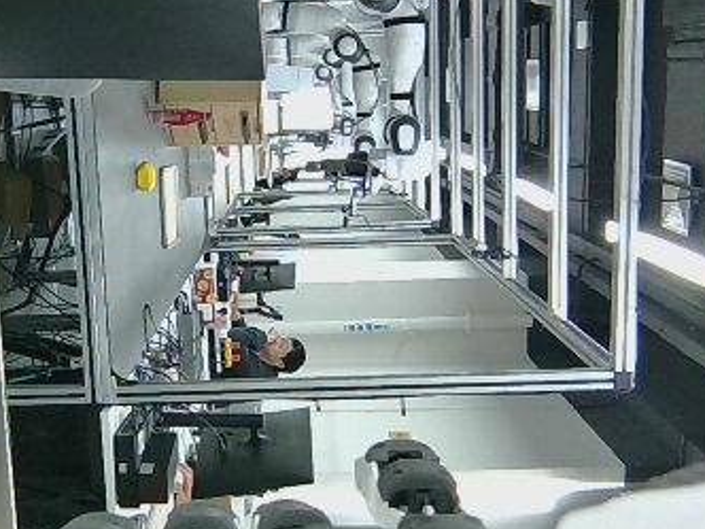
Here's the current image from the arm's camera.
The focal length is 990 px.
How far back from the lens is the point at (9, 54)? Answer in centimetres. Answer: 81.1 cm
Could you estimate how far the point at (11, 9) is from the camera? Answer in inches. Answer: 29.9 in
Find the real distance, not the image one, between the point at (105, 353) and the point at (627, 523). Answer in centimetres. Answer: 182.4 cm
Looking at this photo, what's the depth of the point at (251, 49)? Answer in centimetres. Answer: 79.1 cm
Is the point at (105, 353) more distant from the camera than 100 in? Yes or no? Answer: no
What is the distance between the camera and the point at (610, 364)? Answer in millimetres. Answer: 1935 mm
